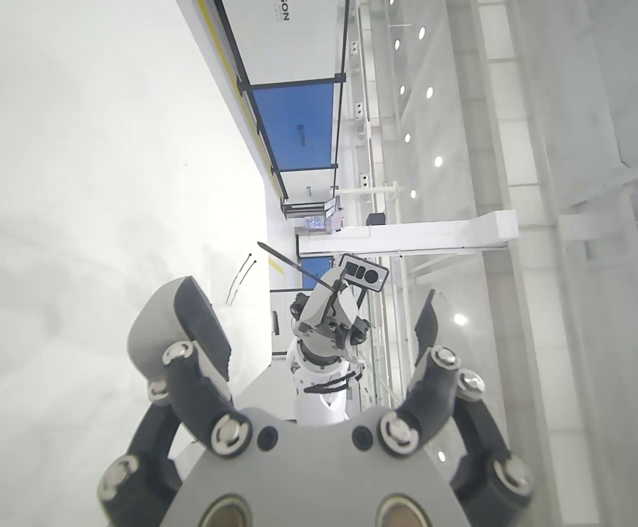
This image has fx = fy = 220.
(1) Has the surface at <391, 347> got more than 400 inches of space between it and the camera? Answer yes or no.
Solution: No.
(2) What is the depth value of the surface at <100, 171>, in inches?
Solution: About 7.0 inches.
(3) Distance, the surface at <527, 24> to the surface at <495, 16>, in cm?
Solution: About 39.4 centimeters.
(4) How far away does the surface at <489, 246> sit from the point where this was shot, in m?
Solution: About 2.966 meters.
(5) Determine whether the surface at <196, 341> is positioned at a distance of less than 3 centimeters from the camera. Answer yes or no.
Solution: No.
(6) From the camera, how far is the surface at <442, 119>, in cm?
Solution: About 349.8 centimeters.
